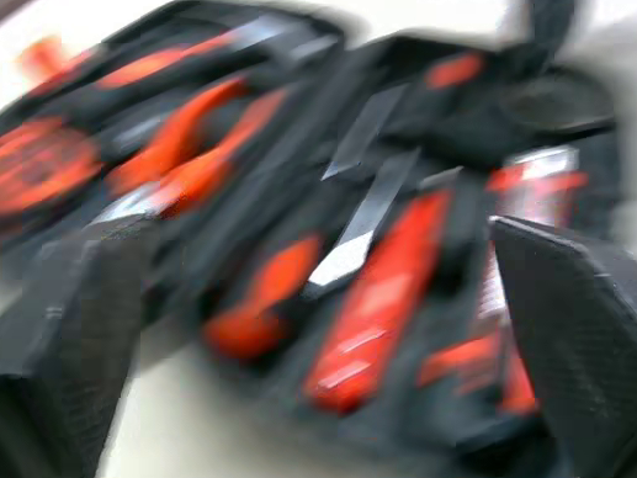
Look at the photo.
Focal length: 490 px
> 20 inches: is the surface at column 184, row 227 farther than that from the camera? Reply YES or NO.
NO.
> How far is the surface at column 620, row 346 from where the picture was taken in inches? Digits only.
2.5
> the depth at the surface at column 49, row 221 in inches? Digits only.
8.9
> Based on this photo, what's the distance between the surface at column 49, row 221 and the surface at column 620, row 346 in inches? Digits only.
9.2
